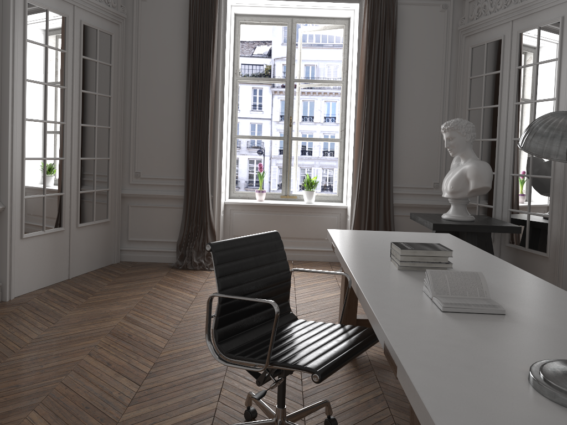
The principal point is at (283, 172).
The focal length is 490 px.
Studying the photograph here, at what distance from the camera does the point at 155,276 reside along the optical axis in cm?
495

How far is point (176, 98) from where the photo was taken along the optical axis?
5.53 metres

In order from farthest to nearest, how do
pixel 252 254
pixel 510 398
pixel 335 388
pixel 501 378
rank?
pixel 335 388 > pixel 252 254 > pixel 501 378 > pixel 510 398

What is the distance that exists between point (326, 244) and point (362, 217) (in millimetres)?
723

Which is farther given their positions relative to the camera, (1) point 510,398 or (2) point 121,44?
(2) point 121,44

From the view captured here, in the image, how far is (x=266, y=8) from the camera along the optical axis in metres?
5.87

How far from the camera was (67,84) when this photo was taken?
4.60 meters

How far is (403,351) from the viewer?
1.39 m

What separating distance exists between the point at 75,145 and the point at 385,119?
10.6ft

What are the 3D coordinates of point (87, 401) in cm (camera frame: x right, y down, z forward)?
(-100, 116, 249)

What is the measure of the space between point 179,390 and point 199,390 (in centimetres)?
11

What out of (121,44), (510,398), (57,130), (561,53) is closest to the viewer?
(510,398)

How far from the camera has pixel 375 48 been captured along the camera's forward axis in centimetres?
537

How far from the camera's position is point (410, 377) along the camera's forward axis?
1.23 meters

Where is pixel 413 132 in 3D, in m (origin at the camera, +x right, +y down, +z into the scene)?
(1.47, -0.46, 5.54)

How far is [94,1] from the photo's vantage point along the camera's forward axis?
16.0 ft

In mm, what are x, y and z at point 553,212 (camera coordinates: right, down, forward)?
(2279, 332, 4123)

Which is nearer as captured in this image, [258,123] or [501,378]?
[501,378]

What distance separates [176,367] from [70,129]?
9.04ft

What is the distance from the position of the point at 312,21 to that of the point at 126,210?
322 cm

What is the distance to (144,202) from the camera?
18.3 ft

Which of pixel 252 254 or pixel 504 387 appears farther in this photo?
pixel 252 254

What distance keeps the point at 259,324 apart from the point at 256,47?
745 centimetres
